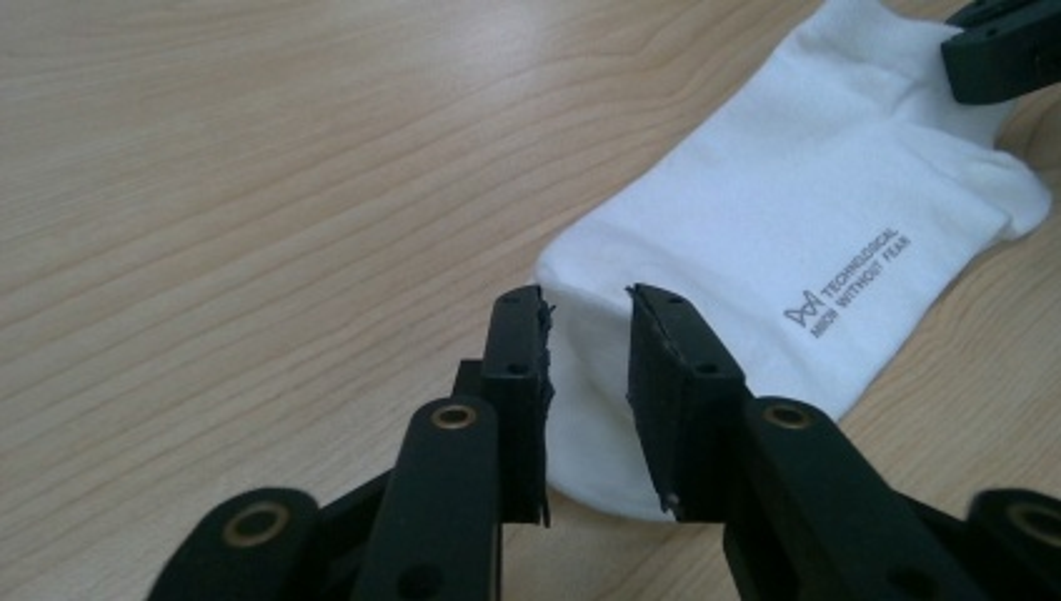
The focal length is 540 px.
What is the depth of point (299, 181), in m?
0.16
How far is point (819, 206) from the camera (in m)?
0.15
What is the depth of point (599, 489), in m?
0.10
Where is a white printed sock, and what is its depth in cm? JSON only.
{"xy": [809, 219], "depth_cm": 15.0}
